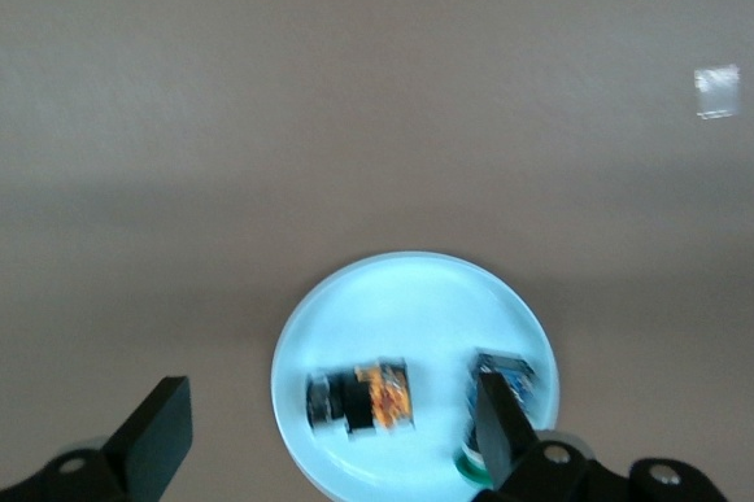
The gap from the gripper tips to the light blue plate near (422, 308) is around 17.8 centimetres.
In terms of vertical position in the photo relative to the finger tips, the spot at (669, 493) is further down.
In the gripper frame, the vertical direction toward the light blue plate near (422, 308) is down.
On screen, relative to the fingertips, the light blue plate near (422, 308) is higher.
